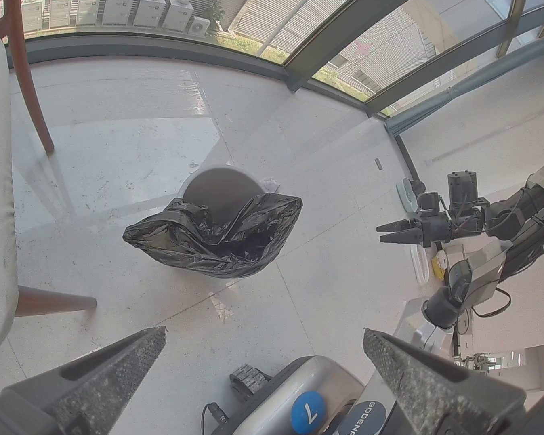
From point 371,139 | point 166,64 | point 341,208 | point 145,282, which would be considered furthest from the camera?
point 371,139

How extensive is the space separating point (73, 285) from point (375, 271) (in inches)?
57.82

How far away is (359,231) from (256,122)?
86.1 cm

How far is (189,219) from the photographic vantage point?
341mm

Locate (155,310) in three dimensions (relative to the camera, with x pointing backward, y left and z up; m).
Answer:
(-0.445, 0.288, -0.229)

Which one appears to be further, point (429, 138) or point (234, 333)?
point (429, 138)

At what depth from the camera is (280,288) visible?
0.718m

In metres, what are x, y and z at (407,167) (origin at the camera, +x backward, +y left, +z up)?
(-3.378, -2.417, 0.923)

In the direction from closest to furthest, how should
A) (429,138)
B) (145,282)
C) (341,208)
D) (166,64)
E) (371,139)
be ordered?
1. (145,282)
2. (166,64)
3. (341,208)
4. (371,139)
5. (429,138)

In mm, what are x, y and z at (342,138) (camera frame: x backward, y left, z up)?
(-1542, -544, 609)

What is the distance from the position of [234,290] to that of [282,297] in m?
0.196

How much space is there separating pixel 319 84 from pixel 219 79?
97.2 cm

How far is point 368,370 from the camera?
37.14 inches

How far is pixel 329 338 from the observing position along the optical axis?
31.83 inches

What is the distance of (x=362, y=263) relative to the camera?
1.161 m

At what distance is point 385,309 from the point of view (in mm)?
1236

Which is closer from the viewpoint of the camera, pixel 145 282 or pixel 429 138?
pixel 145 282

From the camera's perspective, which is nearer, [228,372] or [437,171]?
[228,372]

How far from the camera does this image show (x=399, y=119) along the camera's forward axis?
278.5 cm

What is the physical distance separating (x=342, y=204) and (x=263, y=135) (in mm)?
602

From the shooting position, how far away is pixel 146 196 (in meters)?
0.516

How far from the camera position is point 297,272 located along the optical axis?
2.612 ft

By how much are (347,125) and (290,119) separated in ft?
2.909
